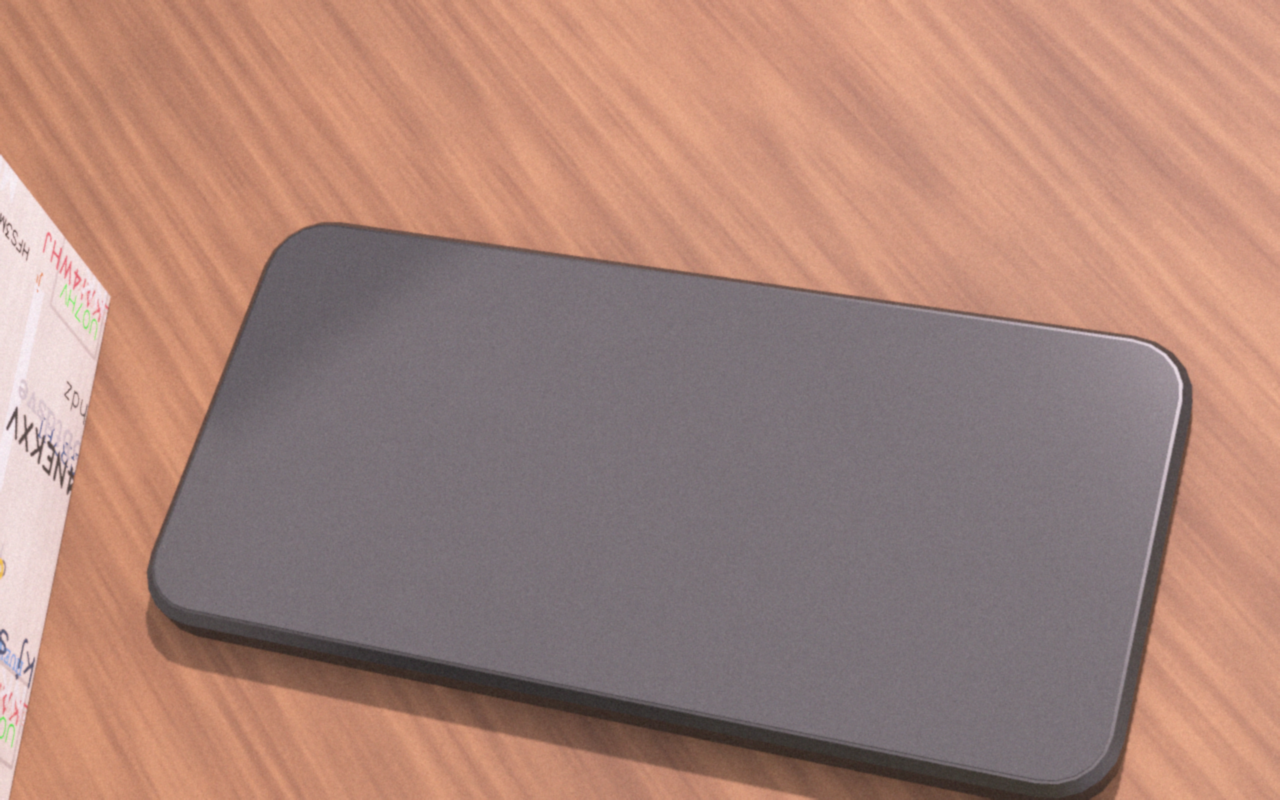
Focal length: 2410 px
i need the depth for the phone seen at column 690, row 505 36.8 cm
How far is the spot at column 888, row 458 from where the picture was taken? 36.5 cm
How far off is the spot at column 742, row 332 from whoever took this picture? 38.1 cm
Find the real distance, not the image one, between the spot at column 742, row 332 and the phone seen at column 690, row 505. 3.1 cm
Is the gap between the camera and the spot at column 1121, row 375 smaller than 90 cm? Yep
closer to camera: the spot at column 574, row 74 or the spot at column 1185, row 373? The spot at column 1185, row 373
Is the spot at column 1076, row 691 less than 20 cm out from the lens? Nope
What distance is there between the spot at column 280, row 398 and the spot at column 1185, row 373? 14.4 cm
